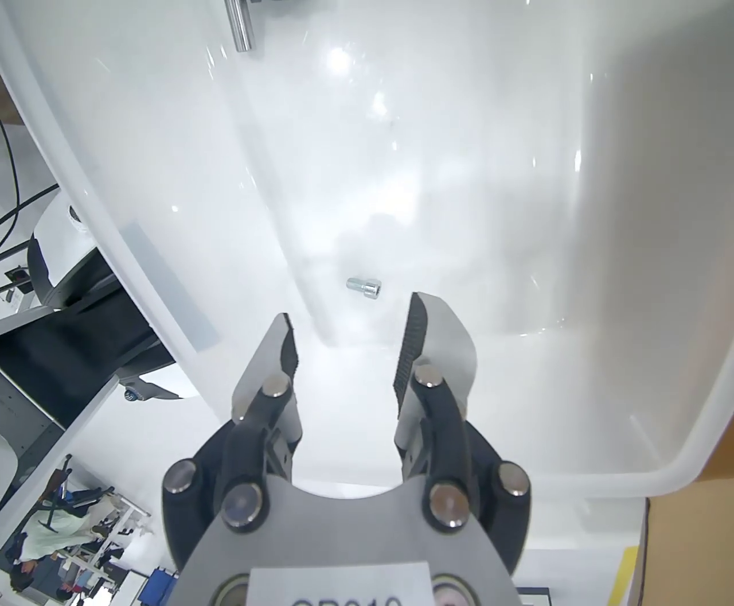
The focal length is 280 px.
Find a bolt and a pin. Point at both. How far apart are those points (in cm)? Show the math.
Bolt: at (365, 285), depth: about 19.3 cm
Pin: at (239, 23), depth: about 12.0 cm
Difference across the image: about 13.6 cm
Depth difference = 19.3 - 12.0 = 7.3 cm
Distance = sqrt(difference across the image^2 + depth difference^2) = sqrt(13.6^2 + 7.3^2) = 15.4 cm
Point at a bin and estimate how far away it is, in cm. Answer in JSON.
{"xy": [631, 287], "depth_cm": 15.3}
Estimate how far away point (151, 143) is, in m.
0.169
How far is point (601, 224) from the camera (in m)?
0.141
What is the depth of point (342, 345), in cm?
22.6
